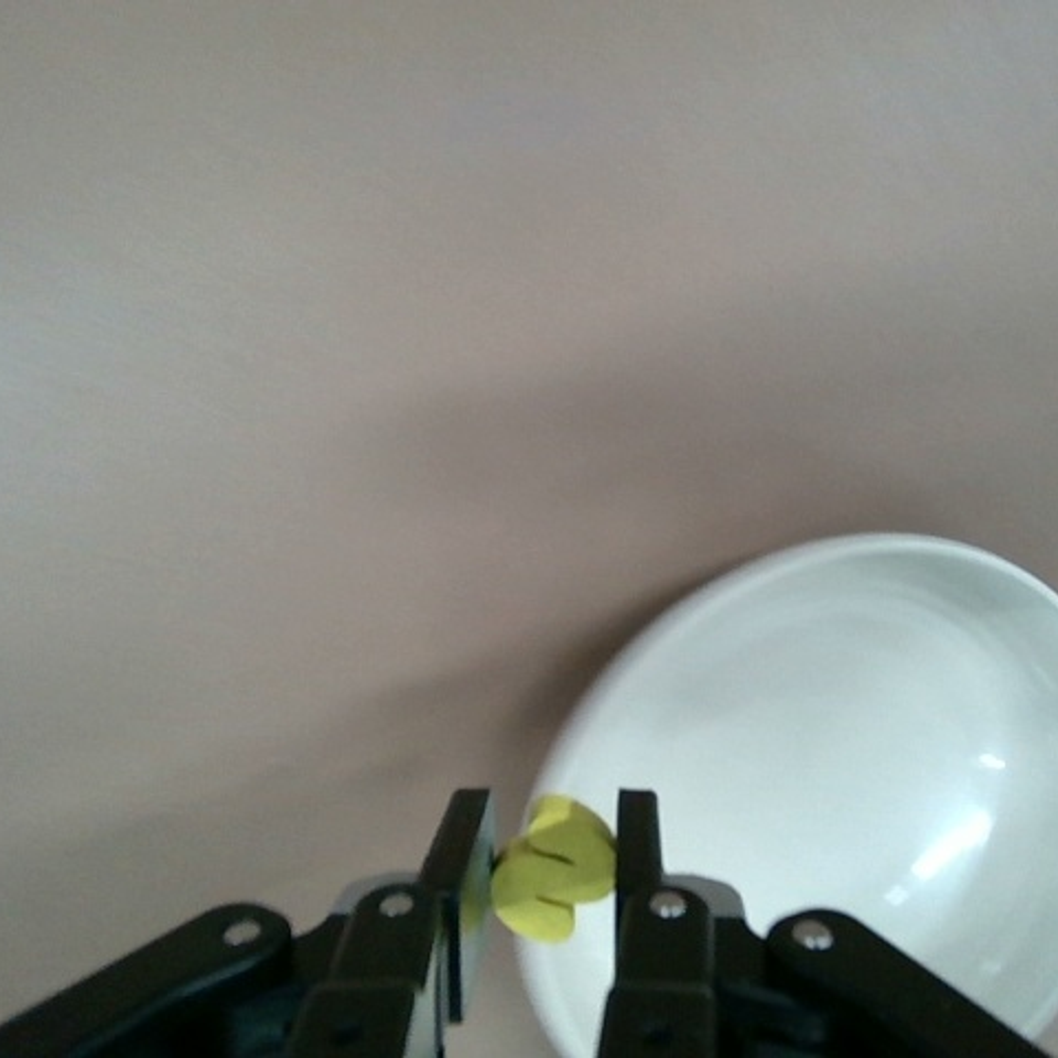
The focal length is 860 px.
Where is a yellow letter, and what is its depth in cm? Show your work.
Location: (556, 871)
Edge pixels: (512, 931), (597, 815)
Apparent size = sqrt((597 - 512)^2 + (931 - 815)^2) = 144 px
Physical size ≈ 2.6 cm
Depth = focal length * physical size / apparent size = 860 * 2.6 / 144 = 15.5 cm
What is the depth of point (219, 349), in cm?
21.3
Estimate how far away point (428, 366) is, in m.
0.22
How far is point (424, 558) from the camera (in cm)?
23.3
